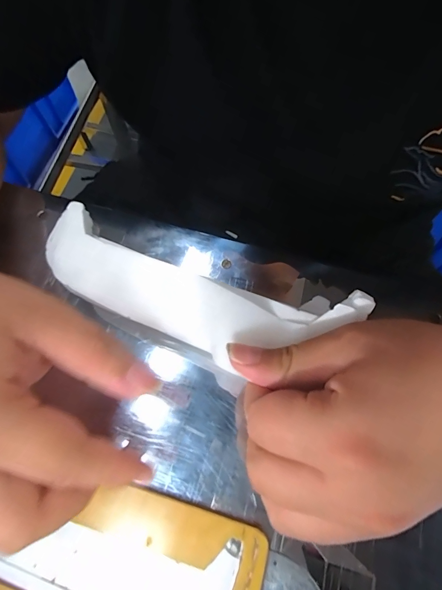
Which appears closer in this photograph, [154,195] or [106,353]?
[106,353]

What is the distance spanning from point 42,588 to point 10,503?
0.100m

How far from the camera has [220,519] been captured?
19.2 cm

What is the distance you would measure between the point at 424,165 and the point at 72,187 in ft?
3.025

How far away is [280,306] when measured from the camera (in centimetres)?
18.3

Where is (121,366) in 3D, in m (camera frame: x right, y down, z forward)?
(-0.046, 0.033, 0.151)

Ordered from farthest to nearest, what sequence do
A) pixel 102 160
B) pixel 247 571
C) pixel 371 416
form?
1. pixel 102 160
2. pixel 247 571
3. pixel 371 416

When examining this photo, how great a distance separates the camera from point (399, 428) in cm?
11.0

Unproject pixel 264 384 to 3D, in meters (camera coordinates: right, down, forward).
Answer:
(0.021, 0.042, 0.154)

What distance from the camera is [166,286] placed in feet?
0.650

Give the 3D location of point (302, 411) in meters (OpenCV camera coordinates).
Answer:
(0.032, 0.046, 0.128)

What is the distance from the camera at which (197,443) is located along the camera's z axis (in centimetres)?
21.0

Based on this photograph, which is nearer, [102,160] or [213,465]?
[213,465]

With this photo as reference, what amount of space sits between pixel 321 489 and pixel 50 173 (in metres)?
0.707

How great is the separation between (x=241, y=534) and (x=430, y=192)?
265mm

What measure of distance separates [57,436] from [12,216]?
218mm

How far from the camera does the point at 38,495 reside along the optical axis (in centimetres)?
13.7

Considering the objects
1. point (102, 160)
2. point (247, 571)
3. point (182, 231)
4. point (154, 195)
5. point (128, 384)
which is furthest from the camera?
point (102, 160)

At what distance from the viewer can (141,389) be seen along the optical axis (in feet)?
0.490

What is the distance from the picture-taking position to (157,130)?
35.3 centimetres

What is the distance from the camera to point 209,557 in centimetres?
18.4

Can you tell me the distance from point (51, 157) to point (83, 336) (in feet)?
2.065

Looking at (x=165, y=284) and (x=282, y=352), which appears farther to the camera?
(x=165, y=284)
